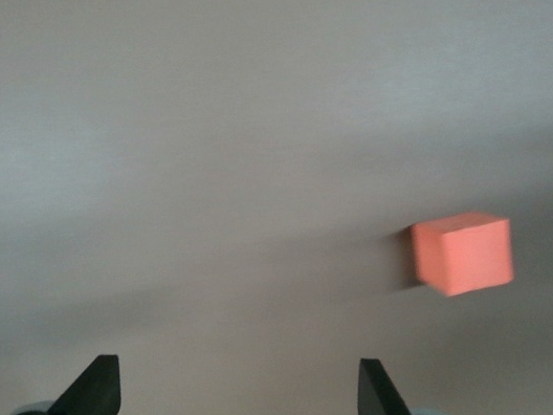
Input: How far away from the fingertips is the orange block? Reply in plain English.
Output: My estimate: 28.0 centimetres.
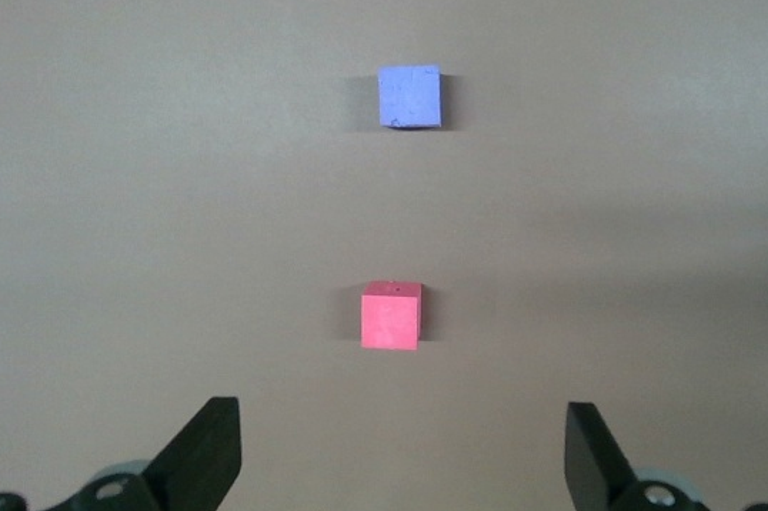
Input: How far away from the fingertips is the purple cube located at (408, 97)? Reply in plain English.
Output: My estimate: 44.3 centimetres.
